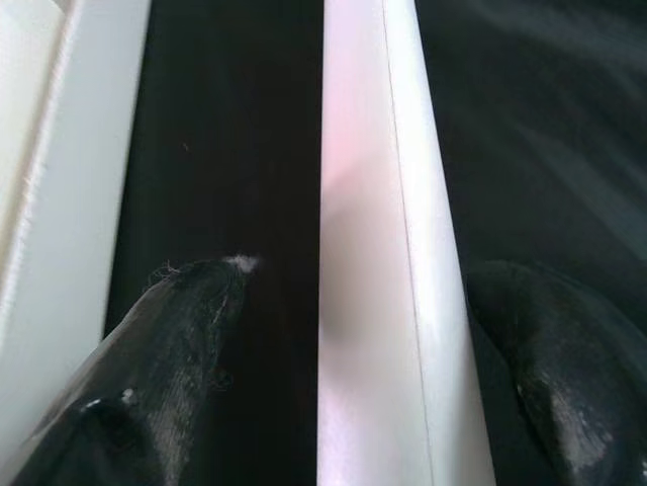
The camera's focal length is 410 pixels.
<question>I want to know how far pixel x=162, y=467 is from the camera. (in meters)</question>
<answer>0.061 meters</answer>
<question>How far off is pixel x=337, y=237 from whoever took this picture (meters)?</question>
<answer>0.104 meters</answer>
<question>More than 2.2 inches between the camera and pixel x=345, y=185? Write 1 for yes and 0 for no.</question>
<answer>1</answer>
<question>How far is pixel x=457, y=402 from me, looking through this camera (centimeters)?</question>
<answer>7.9 centimeters</answer>
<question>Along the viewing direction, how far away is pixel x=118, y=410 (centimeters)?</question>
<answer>5.5 centimeters</answer>
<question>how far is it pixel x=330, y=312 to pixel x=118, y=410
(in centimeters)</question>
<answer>5.4 centimeters</answer>
